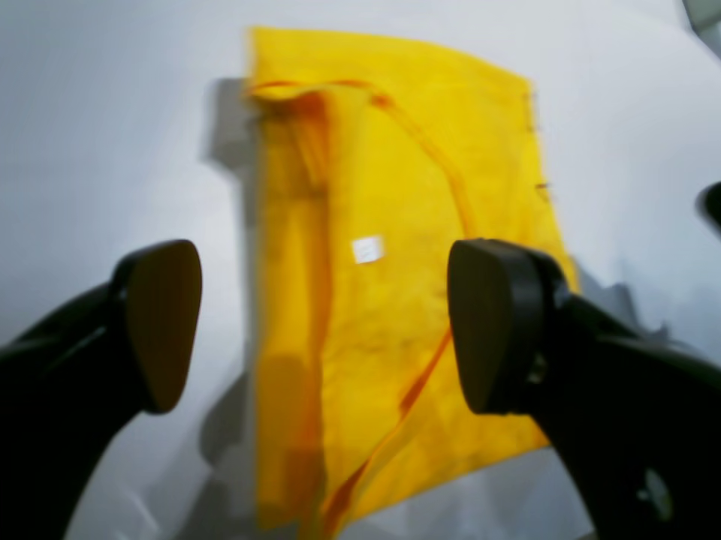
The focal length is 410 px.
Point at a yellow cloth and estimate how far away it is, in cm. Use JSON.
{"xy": [402, 102], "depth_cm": 23.7}
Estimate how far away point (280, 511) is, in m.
0.18
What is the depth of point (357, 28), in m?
0.24
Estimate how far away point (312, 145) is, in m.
0.20
